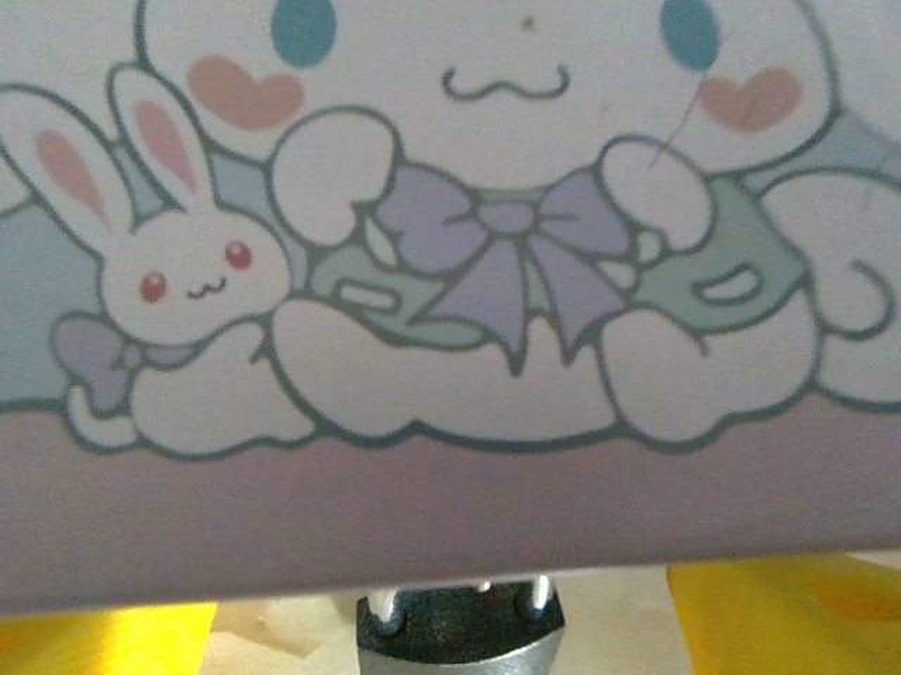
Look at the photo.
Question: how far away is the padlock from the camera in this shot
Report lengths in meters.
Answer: 0.104 meters.

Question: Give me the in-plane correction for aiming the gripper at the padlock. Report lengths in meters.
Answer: Right: 0.002 meters and down: 0.023 meters.

